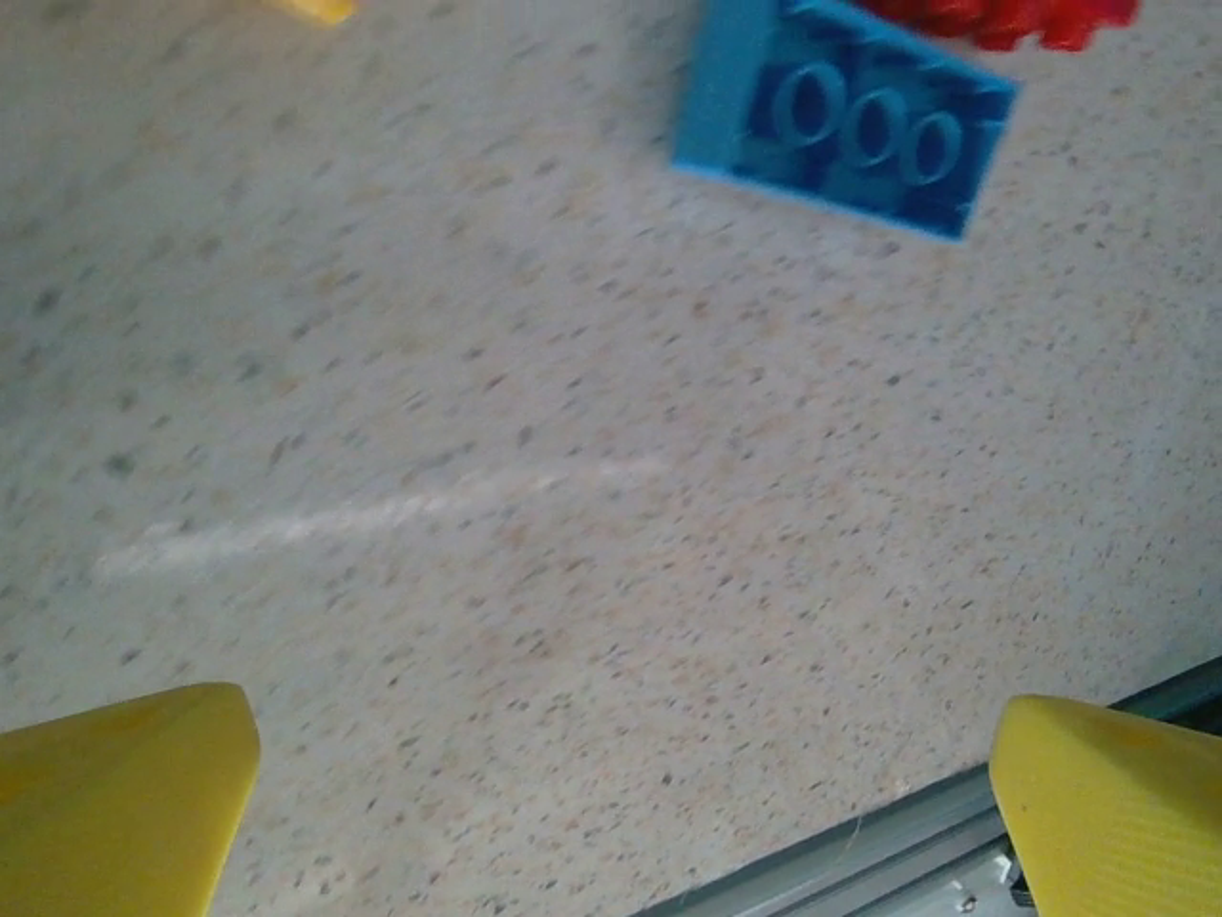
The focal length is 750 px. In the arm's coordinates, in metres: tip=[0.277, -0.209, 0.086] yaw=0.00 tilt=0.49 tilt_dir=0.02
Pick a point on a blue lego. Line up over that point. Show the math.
Blue lego: pixel (821, 104)
Where the gripper would land: (451, 477)
Offset right in the picture ~ 0.067 m
Offset up in the picture ~ 0.070 m
Picture right, in the arm's axes = (cos(yaw), sin(yaw)) = (cos(0.00), sin(0.00)) = (1.000, 0.000)
Picture up, in the arm's axes = (-sin(yaw), cos(yaw)) = (0.000, 1.000)
Move = offset right * picture right + offset up * picture up = 0.067 * (1.000, 0.000) + 0.070 * (0.000, 1.000) = (0.067, 0.070) m
Goal = tip + move = (0.277, -0.209) + (0.067, 0.070) = (0.344, -0.139) m
Distance to move = sqrt(0.067**2 + 0.070**2) = 0.097 m
Lined up before moving (within 0.02 m)? 0.097 >= 0.02, so no
